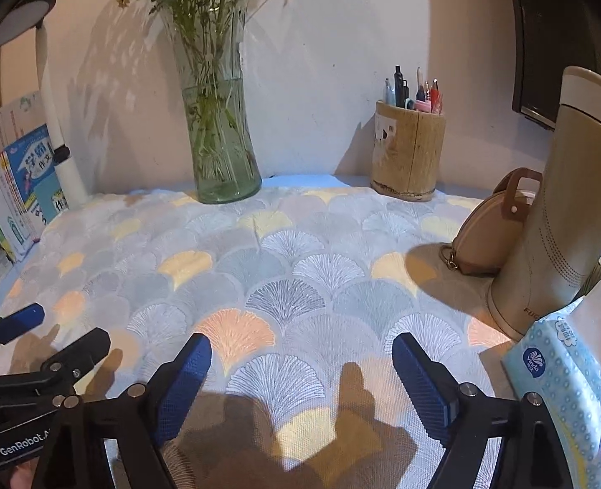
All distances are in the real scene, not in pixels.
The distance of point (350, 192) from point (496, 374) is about 10.1 in.
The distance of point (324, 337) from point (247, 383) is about 2.2 in.
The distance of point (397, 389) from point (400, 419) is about 0.8 in.
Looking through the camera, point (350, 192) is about 12.4 in away.
